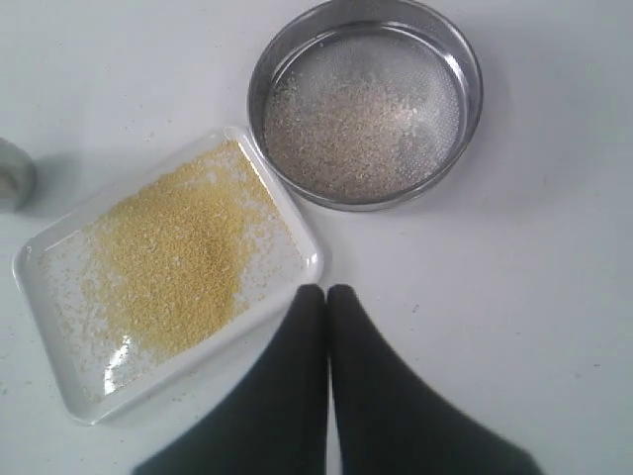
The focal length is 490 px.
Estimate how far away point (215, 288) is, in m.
0.462
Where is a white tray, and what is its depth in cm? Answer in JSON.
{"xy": [80, 363], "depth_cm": 45.3}
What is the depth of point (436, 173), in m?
0.438
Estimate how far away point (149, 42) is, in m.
0.583
